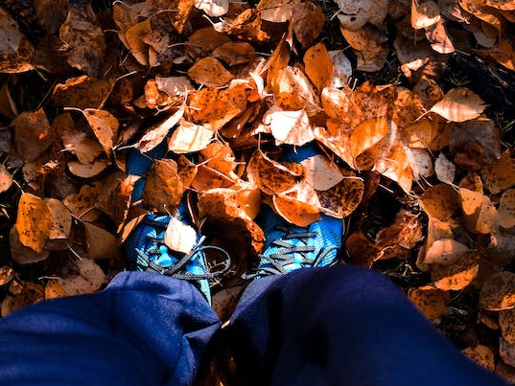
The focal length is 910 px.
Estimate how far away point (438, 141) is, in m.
0.875
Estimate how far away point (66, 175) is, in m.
0.871
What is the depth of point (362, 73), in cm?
89.0
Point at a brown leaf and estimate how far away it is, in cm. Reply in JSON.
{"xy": [33, 222], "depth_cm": 85.1}
